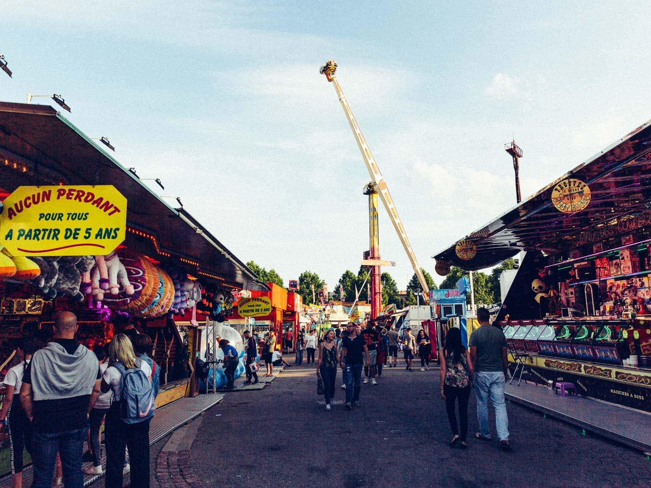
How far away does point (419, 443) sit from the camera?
6.71 metres

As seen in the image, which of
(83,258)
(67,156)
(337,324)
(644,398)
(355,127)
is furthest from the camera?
(337,324)

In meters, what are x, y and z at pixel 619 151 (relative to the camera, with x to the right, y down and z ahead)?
(4.70, -1.48, 7.03)

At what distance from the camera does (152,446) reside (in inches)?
278

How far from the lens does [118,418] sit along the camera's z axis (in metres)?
4.36

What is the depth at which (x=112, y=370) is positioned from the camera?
14.7 feet

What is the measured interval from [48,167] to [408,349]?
1550 centimetres

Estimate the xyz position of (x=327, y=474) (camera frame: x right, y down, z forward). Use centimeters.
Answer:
(2, 281, 547)

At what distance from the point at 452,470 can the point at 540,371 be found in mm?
7224

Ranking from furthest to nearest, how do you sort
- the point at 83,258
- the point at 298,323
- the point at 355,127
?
the point at 355,127
the point at 298,323
the point at 83,258

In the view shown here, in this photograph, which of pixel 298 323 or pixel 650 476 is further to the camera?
pixel 298 323

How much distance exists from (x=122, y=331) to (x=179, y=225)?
3990 millimetres

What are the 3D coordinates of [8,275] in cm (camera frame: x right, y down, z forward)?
(-314, 31, 457)

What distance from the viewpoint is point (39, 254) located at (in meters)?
4.33

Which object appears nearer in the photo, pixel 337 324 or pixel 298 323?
pixel 298 323

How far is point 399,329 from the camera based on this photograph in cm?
3176

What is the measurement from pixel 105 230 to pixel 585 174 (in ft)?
25.7

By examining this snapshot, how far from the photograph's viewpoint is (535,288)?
1613cm

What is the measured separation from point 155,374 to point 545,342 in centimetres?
960

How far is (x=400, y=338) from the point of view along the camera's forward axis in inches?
1191

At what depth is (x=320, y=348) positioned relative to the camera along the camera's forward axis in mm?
9829

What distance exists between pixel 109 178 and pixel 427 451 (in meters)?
5.48
